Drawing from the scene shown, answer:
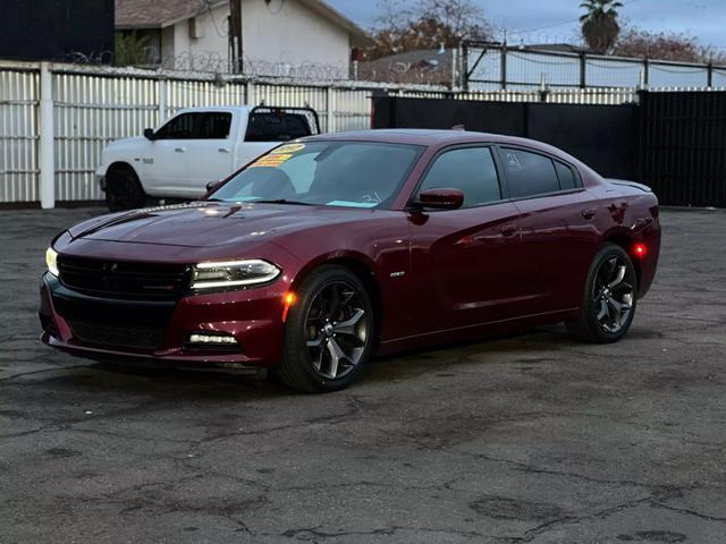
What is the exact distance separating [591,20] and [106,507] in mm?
73470

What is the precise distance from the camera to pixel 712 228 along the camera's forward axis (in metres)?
19.5

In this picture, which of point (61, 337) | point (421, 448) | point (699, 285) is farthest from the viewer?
point (699, 285)

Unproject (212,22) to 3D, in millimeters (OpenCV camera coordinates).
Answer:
(-5153, -8575, 42250)

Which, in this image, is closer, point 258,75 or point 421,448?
point 421,448

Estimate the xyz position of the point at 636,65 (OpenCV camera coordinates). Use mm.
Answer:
(8273, -6252, 37219)

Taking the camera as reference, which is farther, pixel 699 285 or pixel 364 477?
pixel 699 285

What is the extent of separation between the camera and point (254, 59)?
43.0 metres

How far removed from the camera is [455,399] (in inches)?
275

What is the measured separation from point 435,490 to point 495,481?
313 mm

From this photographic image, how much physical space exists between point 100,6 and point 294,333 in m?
18.1

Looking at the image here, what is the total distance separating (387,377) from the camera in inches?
299

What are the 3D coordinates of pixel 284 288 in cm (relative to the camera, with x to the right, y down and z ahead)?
(-43, 9, 666)

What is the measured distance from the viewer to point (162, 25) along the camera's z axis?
40281mm

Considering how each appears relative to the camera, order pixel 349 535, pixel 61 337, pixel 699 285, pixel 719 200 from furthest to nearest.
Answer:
pixel 719 200 > pixel 699 285 > pixel 61 337 > pixel 349 535

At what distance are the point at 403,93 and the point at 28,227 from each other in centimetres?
1188

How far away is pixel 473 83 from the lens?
110ft

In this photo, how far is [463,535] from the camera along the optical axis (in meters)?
4.58

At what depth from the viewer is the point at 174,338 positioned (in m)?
6.60

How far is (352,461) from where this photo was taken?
5.59 m

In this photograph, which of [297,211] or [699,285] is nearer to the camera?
[297,211]

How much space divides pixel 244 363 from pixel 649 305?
5486mm

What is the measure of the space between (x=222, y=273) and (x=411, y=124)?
54.5 ft
